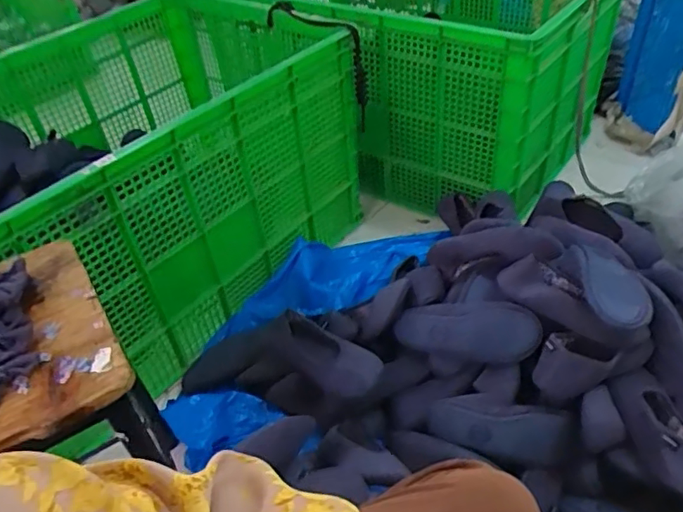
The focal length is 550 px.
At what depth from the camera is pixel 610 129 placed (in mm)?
1840

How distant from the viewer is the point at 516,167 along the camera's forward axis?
1344 millimetres

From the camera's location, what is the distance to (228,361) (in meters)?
1.168

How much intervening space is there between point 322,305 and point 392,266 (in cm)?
23.8

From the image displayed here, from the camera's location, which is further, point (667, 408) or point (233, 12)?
point (233, 12)

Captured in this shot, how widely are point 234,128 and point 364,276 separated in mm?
530

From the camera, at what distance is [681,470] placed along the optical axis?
808 mm

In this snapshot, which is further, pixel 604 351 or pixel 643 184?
pixel 643 184

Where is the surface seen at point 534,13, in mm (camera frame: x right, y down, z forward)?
(668, -842, 1918)

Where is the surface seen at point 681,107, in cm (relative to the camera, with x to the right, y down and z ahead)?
(98.1, -42.9, 159.6)

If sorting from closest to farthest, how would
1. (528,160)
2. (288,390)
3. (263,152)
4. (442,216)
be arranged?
(288,390)
(263,152)
(528,160)
(442,216)

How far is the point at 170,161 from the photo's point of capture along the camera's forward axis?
0.980 metres

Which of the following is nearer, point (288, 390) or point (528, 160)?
point (288, 390)

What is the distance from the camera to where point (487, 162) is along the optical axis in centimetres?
137.4

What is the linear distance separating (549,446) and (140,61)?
1.441 m

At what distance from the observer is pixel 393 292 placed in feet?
3.607

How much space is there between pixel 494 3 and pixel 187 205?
1.448 metres

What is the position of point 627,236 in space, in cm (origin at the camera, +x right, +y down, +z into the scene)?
(59.6, -4.0, 115.3)

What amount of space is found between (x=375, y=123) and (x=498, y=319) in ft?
2.380

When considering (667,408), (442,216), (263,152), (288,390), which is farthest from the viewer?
(442,216)

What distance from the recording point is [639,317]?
2.895ft

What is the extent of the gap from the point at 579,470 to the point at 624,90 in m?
1.441

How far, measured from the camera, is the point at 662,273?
3.546 ft
